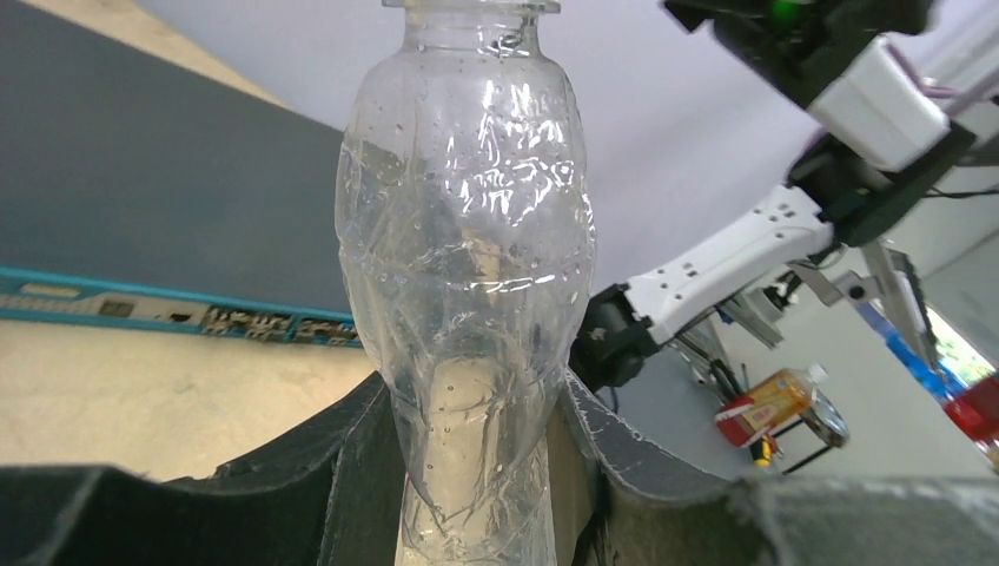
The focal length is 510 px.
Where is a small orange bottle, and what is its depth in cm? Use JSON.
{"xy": [754, 413], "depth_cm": 81.3}
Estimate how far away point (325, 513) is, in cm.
7.2
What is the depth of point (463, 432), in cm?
9.5
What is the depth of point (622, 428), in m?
0.094
